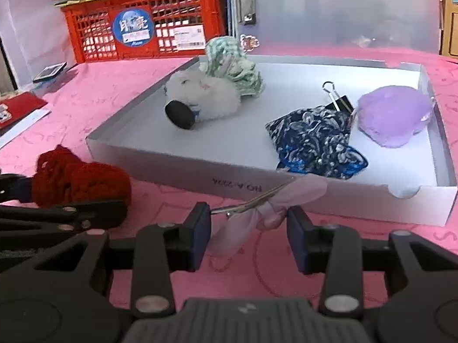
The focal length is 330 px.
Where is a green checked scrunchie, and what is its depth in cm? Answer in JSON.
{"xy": [235, 65], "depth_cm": 36.6}
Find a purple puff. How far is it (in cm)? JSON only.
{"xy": [396, 117], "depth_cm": 26.5}
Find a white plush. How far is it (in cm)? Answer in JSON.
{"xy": [204, 102], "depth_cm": 32.7}
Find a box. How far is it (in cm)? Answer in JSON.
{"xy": [368, 203], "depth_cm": 19.6}
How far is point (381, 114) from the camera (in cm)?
27.3
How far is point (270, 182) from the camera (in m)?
0.216
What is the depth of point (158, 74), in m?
0.511
